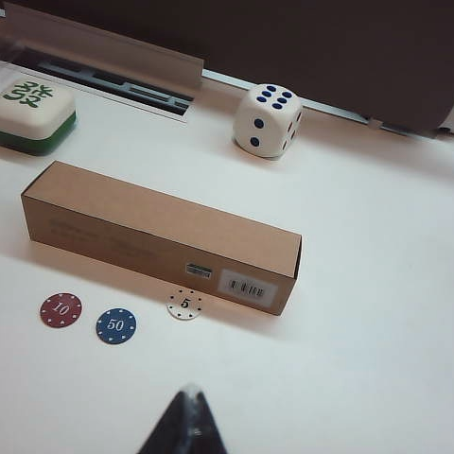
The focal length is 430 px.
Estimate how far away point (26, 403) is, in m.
0.369
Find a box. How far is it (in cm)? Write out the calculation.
Position in the image: (160, 234)
Endpoints: (23, 194), (296, 277)
Size in pixels = √((296 − 23)² + (277 − 194)²) = 285 px
Actual size ≈ 28.9 cm
Distance from the camera = focal length × actual size / size in pixels = 430 × 28.9 / 285 = 43.6 cm
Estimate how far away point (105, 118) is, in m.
0.664
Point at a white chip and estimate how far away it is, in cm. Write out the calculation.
Position in the image: (185, 305)
Endpoints: (166, 303), (200, 306)
Size in pixels = √((200 − 166)² + (306 − 303)²) = 34 px
Actual size ≈ 3.6 cm
Distance from the camera = focal length × actual size / size in pixels = 430 × 3.6 / 34 = 45.5 cm
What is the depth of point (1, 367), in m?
0.386
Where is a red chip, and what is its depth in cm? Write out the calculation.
Position in the image: (61, 308)
Endpoints: (40, 310), (81, 310)
Size in pixels = 81 − 40 = 41 px
Actual size ≈ 3.9 cm
Distance from the camera = focal length × actual size / size in pixels = 430 × 3.9 / 41 = 40.9 cm
